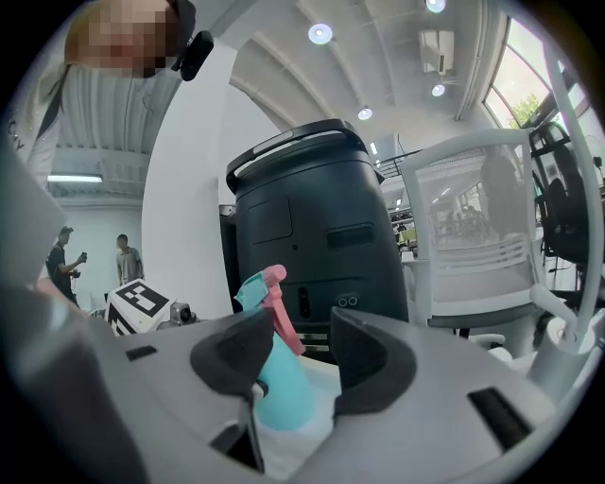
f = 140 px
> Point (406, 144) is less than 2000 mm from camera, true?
no
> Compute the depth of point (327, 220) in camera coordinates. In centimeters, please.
36.0
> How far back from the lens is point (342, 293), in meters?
0.340
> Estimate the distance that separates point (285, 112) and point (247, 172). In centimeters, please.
522.5
